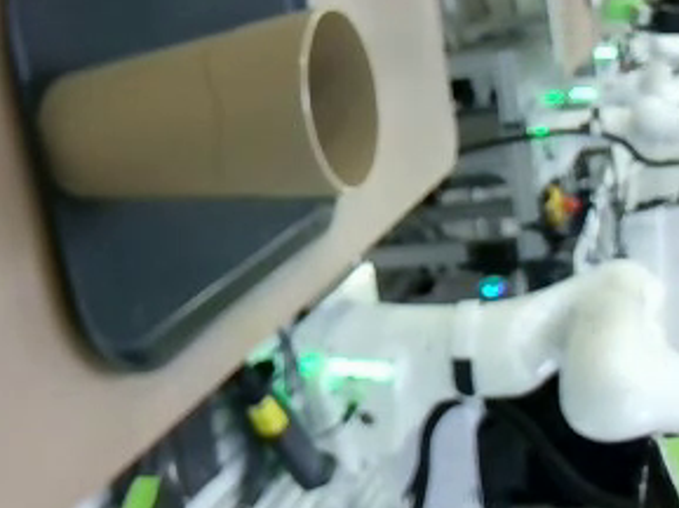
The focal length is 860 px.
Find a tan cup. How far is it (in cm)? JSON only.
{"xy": [261, 109], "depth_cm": 35.1}
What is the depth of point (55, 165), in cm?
41.5
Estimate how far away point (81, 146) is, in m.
0.401
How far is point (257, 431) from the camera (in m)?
0.854
